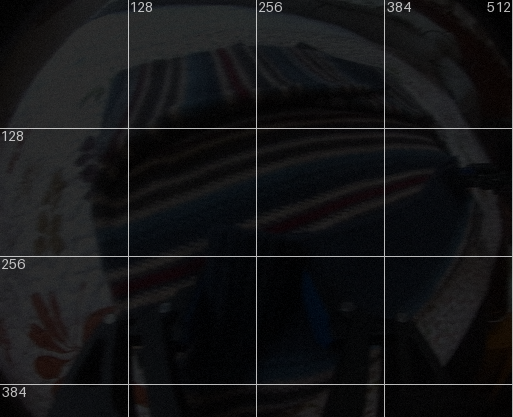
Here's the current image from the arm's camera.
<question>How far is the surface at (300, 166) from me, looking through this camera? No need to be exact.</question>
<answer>157 mm</answer>
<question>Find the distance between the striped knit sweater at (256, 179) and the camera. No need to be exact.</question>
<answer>148 mm</answer>
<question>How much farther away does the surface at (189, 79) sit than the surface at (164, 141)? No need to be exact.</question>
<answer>21 mm</answer>
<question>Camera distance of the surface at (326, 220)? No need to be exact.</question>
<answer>146 mm</answer>
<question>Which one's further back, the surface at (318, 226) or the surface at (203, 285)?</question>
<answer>the surface at (318, 226)</answer>
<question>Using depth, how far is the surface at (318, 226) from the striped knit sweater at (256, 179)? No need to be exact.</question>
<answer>59 mm</answer>
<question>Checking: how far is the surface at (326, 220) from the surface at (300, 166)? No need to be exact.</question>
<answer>50 mm</answer>
